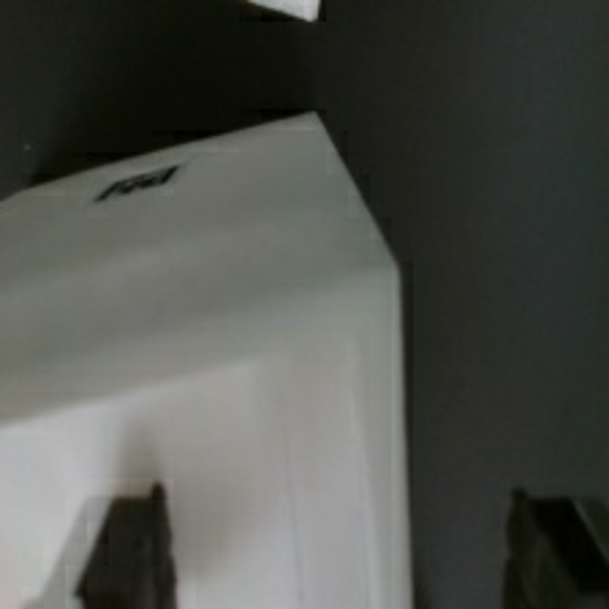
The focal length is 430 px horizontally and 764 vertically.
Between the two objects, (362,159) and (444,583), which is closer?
(362,159)

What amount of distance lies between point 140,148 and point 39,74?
0.124 ft

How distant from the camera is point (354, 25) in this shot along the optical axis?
0.17 meters

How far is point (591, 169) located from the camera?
0.18m

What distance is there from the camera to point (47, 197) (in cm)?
13.4

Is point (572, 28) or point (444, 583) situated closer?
point (572, 28)

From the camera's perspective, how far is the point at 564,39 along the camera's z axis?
0.561ft

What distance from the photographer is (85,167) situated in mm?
166

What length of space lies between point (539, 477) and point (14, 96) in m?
0.24

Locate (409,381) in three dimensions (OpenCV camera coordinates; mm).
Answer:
(45, 21, 193)

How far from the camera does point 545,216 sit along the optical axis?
18.4cm

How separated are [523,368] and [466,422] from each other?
0.03 meters

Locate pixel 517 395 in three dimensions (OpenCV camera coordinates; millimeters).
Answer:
(96, 25, 198)

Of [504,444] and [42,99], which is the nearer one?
[42,99]

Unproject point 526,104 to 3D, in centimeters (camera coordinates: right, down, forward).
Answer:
(8.8, -4.4, 17.5)

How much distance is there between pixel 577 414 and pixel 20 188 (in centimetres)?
24.6

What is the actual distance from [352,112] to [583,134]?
0.10 metres

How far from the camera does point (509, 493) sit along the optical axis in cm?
20.7

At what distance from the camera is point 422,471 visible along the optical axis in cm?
20.2

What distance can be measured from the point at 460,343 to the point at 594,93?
7.8 cm

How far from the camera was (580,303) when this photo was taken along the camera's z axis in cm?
19.2
